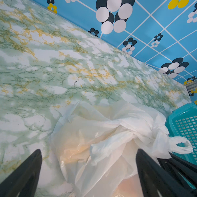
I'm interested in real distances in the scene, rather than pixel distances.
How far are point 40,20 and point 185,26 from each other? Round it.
59cm
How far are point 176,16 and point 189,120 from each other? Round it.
40cm
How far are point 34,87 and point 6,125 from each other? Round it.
10cm
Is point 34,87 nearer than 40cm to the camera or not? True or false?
True
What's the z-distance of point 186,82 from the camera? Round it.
82cm
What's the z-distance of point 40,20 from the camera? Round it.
35cm
